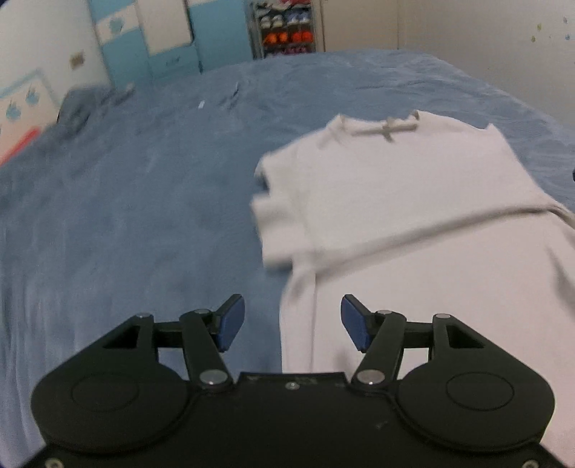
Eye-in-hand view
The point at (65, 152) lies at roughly 74.2 cm from the camera.
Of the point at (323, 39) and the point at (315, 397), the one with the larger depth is the point at (323, 39).
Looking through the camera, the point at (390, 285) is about 28.2 cm away.
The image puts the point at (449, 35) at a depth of 172.3 cm.
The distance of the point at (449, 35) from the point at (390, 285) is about 292.7 cm.
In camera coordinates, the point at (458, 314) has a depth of 24.2 cm.
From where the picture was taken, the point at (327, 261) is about 30.7 cm away.
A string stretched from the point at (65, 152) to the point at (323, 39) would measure 291.8 cm.
